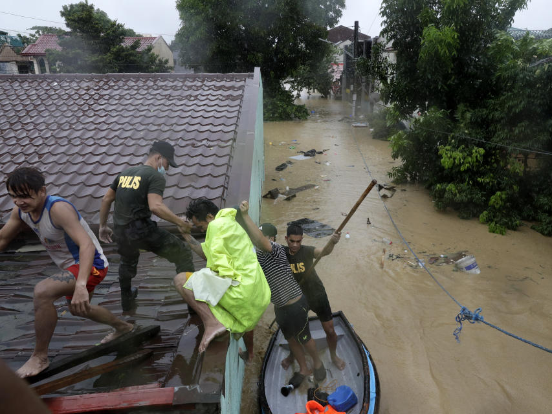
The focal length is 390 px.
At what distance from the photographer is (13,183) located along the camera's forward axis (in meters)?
2.62

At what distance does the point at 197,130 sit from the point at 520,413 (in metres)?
6.04

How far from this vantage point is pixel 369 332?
278 inches

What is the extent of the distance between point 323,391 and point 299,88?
90.3 ft

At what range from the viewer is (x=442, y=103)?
12.0 metres

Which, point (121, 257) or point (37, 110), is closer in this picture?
point (121, 257)

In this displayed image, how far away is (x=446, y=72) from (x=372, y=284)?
6.74m

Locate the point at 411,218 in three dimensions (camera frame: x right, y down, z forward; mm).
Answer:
(4048, 338, 11563)

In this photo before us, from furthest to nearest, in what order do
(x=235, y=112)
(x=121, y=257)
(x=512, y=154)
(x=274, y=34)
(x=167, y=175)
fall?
1. (x=274, y=34)
2. (x=512, y=154)
3. (x=235, y=112)
4. (x=167, y=175)
5. (x=121, y=257)

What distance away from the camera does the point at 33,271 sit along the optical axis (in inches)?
170

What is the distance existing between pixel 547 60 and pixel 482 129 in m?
2.47

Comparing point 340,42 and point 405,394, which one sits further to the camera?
point 340,42

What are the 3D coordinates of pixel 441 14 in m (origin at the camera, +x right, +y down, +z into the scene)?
(4.63, -5.39, 10.86)

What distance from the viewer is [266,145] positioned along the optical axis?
20.6 m

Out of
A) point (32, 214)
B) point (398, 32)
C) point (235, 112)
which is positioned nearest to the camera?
point (32, 214)

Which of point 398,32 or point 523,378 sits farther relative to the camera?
point 398,32

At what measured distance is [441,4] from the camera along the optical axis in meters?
11.5

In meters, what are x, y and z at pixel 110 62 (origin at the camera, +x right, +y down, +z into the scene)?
(-10.56, -9.21, 24.61)

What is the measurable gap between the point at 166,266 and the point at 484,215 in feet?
30.6

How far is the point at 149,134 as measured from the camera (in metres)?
5.81

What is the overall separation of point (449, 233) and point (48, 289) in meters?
10.1

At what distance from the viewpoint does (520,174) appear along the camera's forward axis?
10077mm

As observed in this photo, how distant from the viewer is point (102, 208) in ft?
13.0
